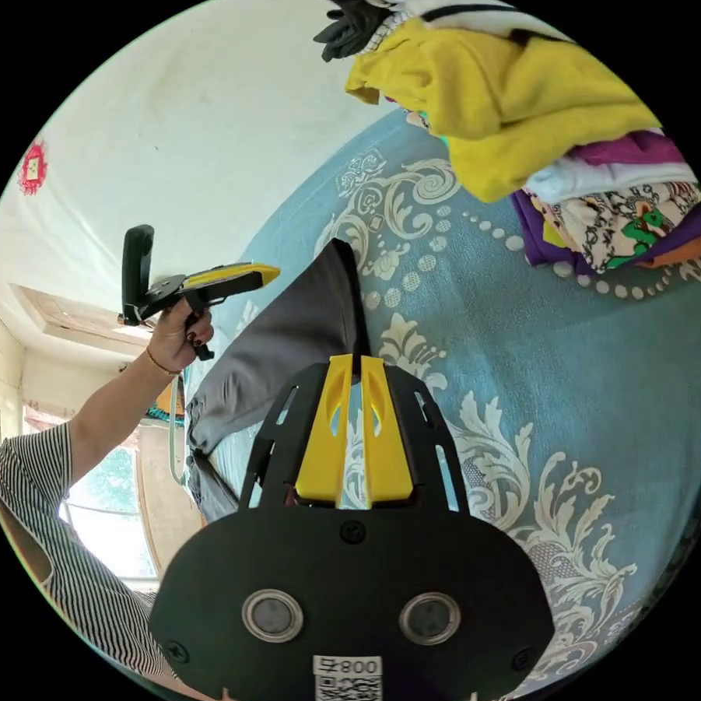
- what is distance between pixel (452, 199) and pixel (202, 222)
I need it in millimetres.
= 869
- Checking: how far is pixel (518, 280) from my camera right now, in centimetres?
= 15.4
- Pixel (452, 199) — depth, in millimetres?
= 214
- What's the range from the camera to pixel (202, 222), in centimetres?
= 64.6
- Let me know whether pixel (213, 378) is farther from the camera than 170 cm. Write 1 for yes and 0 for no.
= 0
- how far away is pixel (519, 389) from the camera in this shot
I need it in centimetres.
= 13.8
